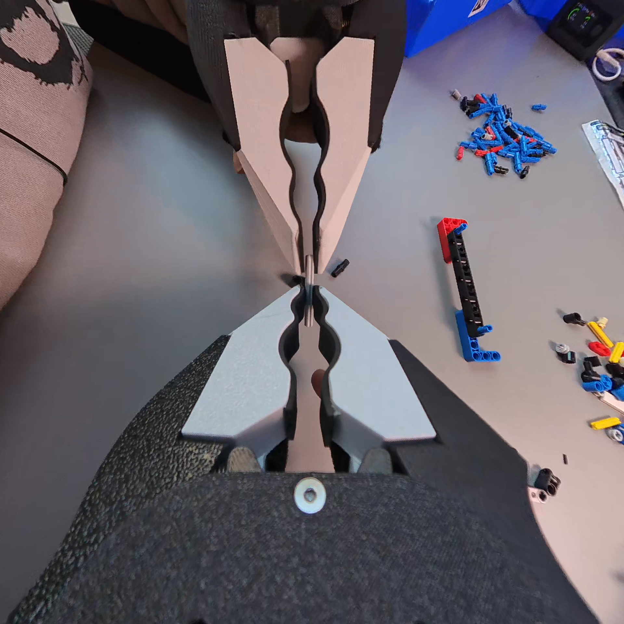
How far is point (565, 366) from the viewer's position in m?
0.204

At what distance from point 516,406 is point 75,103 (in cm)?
36.1

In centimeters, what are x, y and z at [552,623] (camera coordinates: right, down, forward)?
(3.4, 4.3, 3.6)

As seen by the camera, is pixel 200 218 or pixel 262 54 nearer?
pixel 262 54

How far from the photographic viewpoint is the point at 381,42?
11.2 cm

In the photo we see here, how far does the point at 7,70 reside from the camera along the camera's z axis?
5.22 inches

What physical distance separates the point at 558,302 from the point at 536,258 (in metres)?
0.042

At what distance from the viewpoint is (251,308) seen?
0.173 meters

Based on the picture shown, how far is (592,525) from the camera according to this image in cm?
16.8

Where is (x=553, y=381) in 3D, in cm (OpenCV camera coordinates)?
(18.2, 5.2, 19.8)

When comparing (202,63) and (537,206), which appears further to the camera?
(537,206)

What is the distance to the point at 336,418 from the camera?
0.071 m

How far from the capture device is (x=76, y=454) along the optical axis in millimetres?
133

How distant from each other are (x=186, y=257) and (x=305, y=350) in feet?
0.333

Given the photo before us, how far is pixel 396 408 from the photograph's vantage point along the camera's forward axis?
70 mm

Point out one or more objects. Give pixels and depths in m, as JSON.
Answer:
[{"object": "thin grey axle", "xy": [309, 290], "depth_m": 0.137}, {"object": "grey table", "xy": [169, 236], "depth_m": 0.178}, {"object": "small black pin", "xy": [340, 268], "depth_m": 0.189}]

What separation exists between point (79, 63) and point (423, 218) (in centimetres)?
27.3

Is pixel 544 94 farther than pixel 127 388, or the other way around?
pixel 544 94
